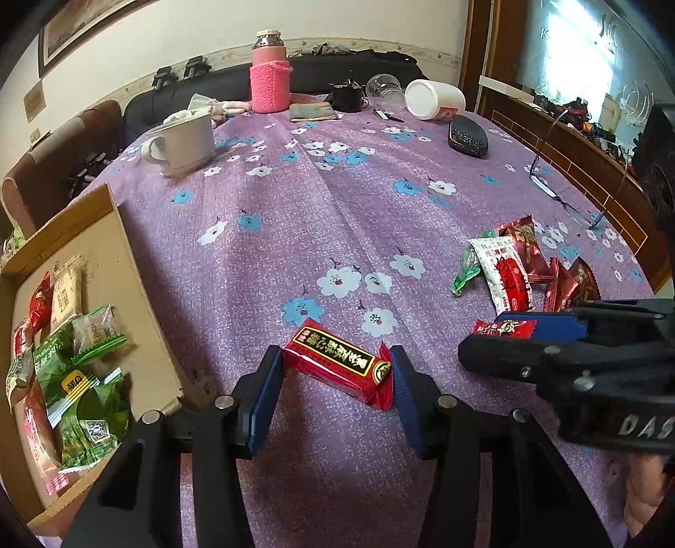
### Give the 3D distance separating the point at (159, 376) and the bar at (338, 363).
101 mm.

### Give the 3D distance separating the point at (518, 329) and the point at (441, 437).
85 mm.

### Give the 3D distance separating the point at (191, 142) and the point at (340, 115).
284 mm.

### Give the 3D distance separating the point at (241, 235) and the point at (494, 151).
415 mm.

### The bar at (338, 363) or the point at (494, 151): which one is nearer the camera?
The bar at (338, 363).

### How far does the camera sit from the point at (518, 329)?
113 mm.

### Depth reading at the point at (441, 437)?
63 mm.

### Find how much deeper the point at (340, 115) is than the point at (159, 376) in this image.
288 mm.

